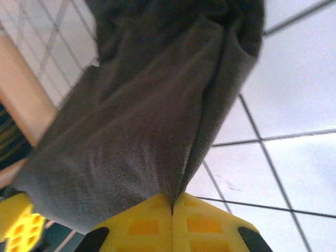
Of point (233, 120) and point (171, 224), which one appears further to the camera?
point (233, 120)

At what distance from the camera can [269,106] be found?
8.03 inches

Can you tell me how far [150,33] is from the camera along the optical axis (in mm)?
230

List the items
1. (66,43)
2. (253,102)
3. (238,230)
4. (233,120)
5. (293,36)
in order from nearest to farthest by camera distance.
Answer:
1. (238,230)
2. (293,36)
3. (253,102)
4. (233,120)
5. (66,43)

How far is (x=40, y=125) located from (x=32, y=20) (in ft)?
1.094

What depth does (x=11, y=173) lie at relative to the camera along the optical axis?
612 mm

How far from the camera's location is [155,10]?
0.215 m

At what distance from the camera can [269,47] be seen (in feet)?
0.582

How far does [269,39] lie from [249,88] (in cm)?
4.9

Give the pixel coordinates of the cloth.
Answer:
(141, 115)

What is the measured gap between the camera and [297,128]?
19.7 centimetres

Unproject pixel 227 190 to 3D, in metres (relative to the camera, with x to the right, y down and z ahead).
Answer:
(0.089, 0.092, 0.308)

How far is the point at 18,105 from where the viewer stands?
64.4 cm

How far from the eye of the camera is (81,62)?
1.333 feet

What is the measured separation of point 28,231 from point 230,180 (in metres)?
0.245

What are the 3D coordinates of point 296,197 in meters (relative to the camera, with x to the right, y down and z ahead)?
(0.148, 0.079, 0.235)

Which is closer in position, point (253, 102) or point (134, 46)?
point (253, 102)

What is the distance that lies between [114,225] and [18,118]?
0.733m
